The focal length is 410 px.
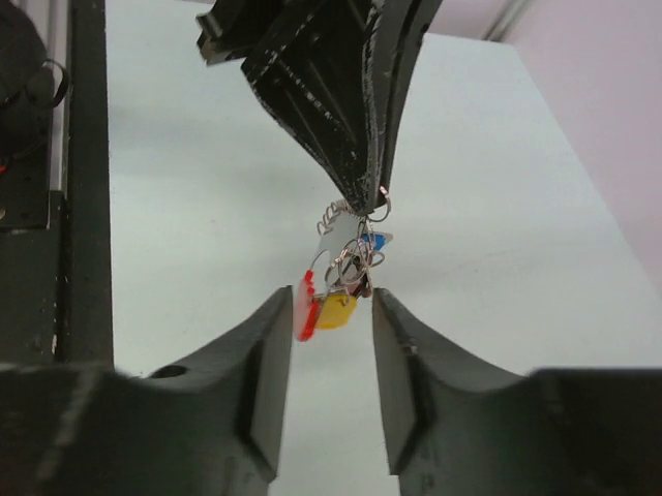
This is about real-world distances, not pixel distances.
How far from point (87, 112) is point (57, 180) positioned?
9.9 cm

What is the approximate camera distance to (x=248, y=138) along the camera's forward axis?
483mm

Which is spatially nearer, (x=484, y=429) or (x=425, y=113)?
(x=484, y=429)

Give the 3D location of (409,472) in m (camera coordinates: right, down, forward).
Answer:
(0.015, 0.044, 0.080)

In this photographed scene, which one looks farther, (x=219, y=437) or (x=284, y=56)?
(x=284, y=56)

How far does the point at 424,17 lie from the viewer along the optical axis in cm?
17.2

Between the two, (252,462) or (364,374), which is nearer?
(252,462)

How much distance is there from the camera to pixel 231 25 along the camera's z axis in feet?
0.543

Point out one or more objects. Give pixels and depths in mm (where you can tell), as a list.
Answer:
- yellow key [336,311]: 233 mm
- red band [306,304]
- blue key [373,242]: 222 mm

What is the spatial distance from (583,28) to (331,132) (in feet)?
2.232

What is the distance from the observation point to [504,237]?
0.539 meters

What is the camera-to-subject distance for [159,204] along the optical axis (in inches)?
16.18

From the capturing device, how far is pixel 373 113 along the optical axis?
17.7 centimetres

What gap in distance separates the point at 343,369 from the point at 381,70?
28.9 centimetres

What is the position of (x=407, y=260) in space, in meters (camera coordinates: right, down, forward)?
(0.083, 0.012, 0.473)

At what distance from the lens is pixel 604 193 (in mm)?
646

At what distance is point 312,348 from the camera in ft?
1.270

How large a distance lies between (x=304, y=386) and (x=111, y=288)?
0.195 metres
